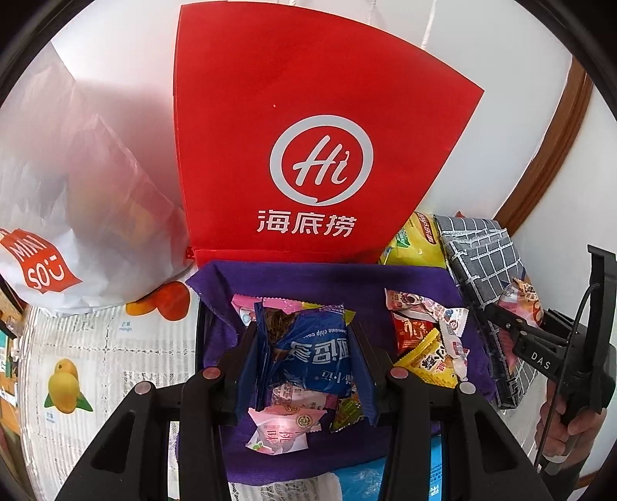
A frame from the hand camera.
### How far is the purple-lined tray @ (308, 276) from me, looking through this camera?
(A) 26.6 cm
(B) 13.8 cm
(A)

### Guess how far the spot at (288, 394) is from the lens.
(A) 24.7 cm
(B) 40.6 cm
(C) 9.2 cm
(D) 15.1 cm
(D)

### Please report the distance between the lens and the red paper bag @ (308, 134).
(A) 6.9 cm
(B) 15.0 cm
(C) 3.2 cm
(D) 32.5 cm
(B)

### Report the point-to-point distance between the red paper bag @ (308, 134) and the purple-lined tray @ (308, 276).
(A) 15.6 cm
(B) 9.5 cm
(A)

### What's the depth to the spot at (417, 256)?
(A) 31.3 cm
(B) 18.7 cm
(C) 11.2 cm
(A)

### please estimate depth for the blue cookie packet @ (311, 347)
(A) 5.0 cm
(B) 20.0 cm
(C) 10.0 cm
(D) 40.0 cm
(C)

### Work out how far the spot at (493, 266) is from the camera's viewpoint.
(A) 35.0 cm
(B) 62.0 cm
(A)

